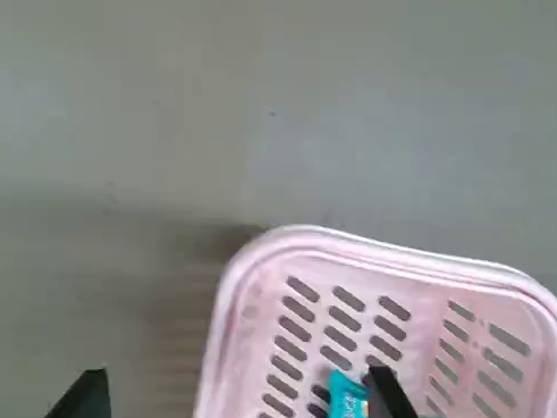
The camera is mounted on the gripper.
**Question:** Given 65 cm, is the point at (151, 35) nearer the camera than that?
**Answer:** yes

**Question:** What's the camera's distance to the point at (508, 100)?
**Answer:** 38.1 cm

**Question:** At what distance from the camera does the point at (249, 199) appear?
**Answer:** 38.6 cm

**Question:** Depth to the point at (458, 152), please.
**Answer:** 38.4 cm

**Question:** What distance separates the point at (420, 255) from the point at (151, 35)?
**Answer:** 29.2 cm

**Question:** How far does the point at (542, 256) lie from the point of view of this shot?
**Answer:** 38.8 cm

